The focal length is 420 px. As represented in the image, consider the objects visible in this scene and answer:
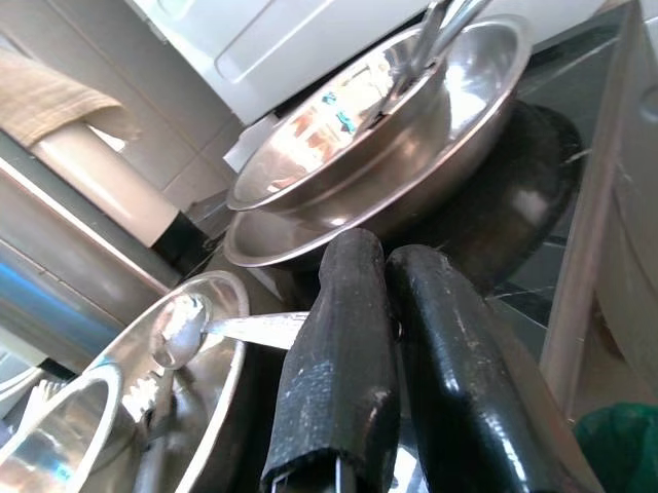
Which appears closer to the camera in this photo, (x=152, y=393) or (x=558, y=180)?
(x=558, y=180)

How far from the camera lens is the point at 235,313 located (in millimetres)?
197

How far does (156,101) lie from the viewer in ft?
2.009

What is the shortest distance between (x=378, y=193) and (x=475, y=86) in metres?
0.080

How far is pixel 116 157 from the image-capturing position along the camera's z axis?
43.8cm

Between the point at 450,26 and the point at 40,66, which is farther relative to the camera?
the point at 40,66

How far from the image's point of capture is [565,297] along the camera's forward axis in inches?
4.58

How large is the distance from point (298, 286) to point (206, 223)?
287 mm

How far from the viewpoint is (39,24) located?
53.5 cm

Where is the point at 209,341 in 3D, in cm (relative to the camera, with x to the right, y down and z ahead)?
(-6.0, 5.3, 20.7)

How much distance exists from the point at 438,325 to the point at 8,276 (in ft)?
1.054

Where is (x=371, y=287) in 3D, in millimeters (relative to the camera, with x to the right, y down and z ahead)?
(7, 9, 71)

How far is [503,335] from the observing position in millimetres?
62

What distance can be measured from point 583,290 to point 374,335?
0.291 ft

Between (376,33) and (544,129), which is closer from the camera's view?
(544,129)

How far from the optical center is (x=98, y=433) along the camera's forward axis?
15.7 cm

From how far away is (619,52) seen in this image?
0.179 metres

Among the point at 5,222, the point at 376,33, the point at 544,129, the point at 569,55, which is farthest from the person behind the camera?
the point at 376,33

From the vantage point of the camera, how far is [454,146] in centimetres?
16.3

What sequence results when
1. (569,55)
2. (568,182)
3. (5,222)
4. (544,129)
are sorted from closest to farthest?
(568,182)
(544,129)
(569,55)
(5,222)

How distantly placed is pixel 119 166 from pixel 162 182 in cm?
17.6

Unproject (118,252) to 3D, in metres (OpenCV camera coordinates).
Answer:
(-0.162, 0.012, 0.318)

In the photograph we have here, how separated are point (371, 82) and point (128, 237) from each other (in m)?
0.223
